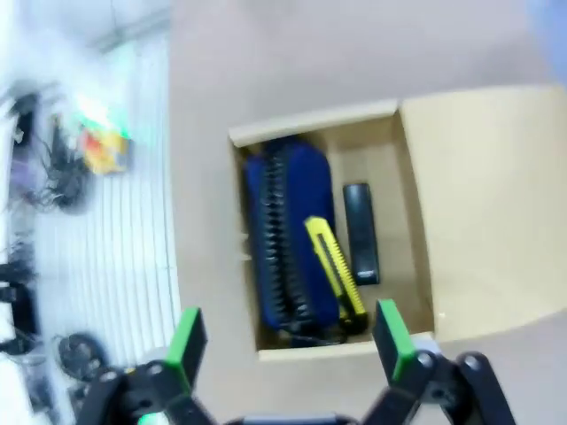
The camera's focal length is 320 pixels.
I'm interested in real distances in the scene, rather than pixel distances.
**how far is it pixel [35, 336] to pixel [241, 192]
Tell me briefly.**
Between pixel [35, 336] and pixel [241, 192], the distance is 82.6 centimeters.

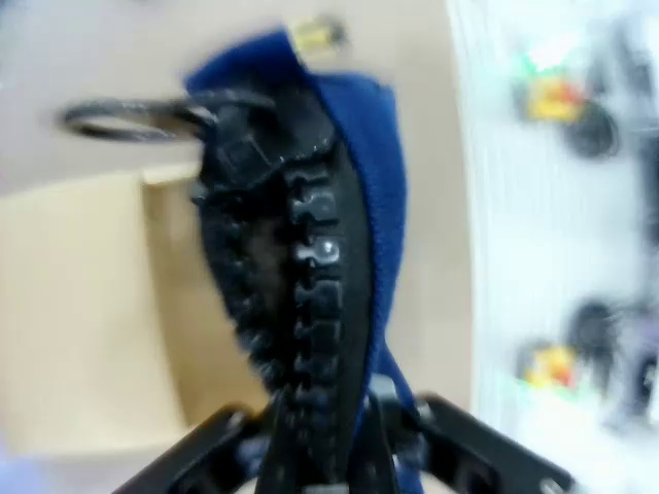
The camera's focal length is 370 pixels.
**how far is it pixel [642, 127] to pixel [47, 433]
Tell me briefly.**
Between pixel [642, 127] and pixel [47, 433], the distance is 122.3 centimeters.

